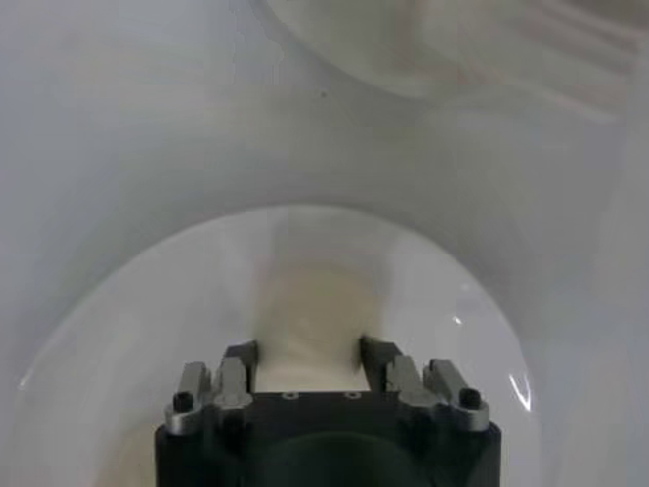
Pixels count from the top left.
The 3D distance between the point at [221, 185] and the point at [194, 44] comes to 8 cm.
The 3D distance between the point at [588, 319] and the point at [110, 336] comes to 32 cm.
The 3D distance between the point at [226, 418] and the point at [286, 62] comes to 19 cm.
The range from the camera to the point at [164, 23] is 23 cm.
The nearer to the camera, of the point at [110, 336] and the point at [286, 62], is the point at [110, 336].
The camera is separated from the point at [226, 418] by 14 cm.
